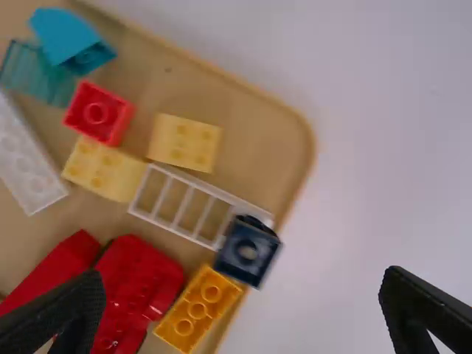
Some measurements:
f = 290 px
Judging by the photo, are the gripper fingertips left of the orange-yellow brick at pixel (197, 308) or right of it?
a. left
b. right
b
Starting at the white brick at pixel (28, 155) in the picture, would you move down or up to reach the dark blue block at pixel (248, 251)?
a. up
b. down
b
When the orange-yellow brick at pixel (197, 308) is moved to the white brick at pixel (28, 155), does it go right or left in the photo?
a. right
b. left
b
in the photo, does the orange-yellow brick at pixel (197, 308) have to go down or up to get to the dark blue block at pixel (248, 251)?
a. up
b. down
a
